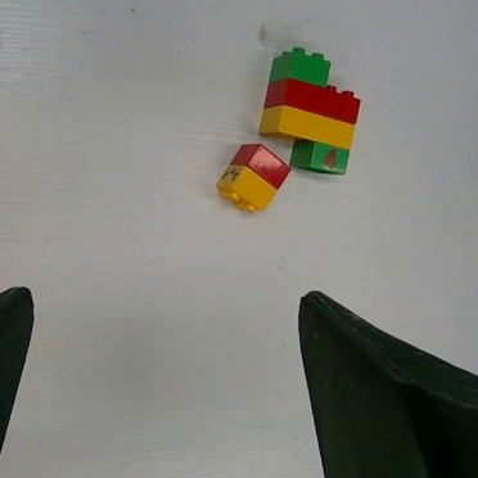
How much left-right adjustment before the fingers are lined up with the green lego near x=309, y=157?
10.0cm to the right.
How much left-right adjustment before the fingers are lined up with the green brick near x=294, y=64?
8.5cm to the right.
How much further along its pointing direction must the tool tip go to reach the level of the green lego near x=309, y=157?
Approx. 20.3cm.
What forward distance along the gripper's axis separates the fingertips from the green brick near x=294, y=64?
Approx. 24.0cm.
